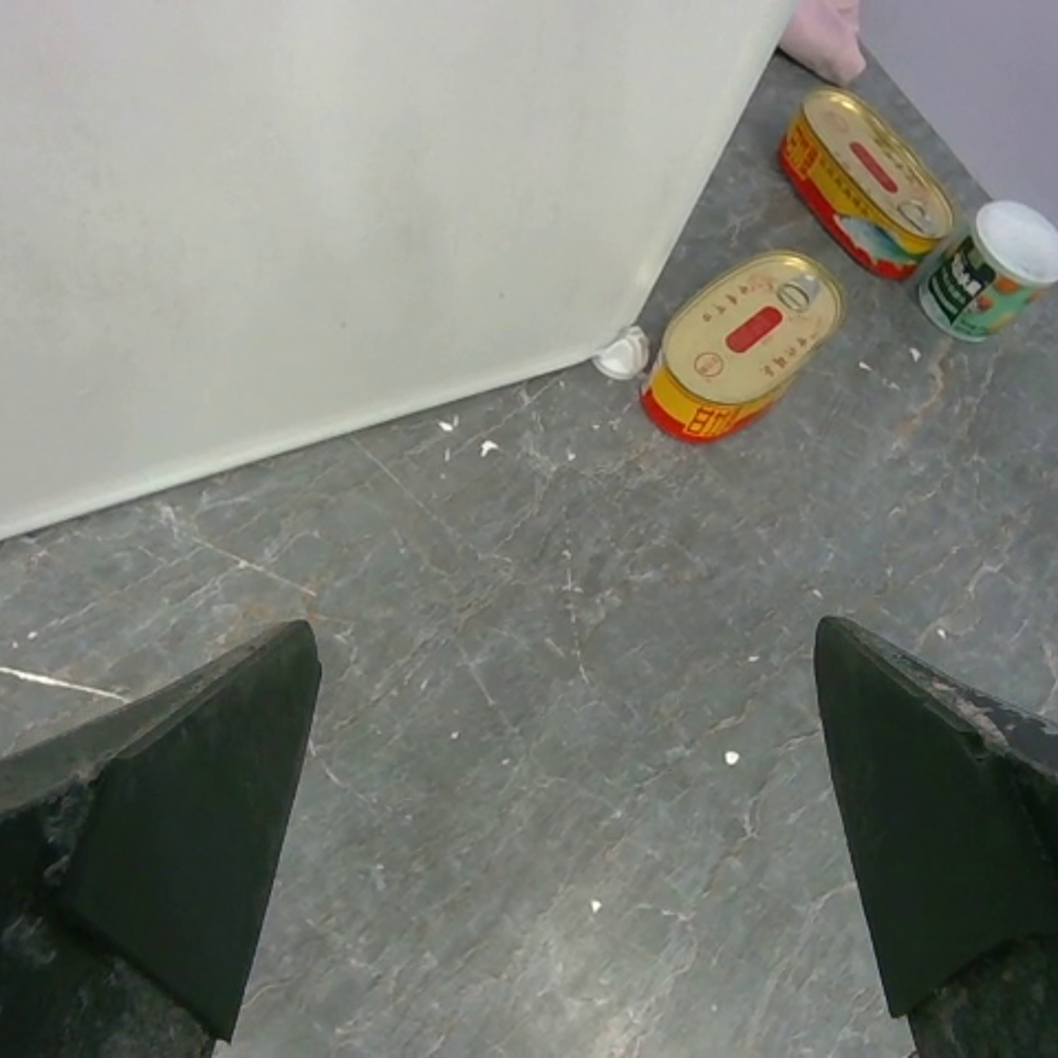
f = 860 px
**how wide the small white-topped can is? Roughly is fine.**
About 6 centimetres

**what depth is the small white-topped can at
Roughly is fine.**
About 55 centimetres

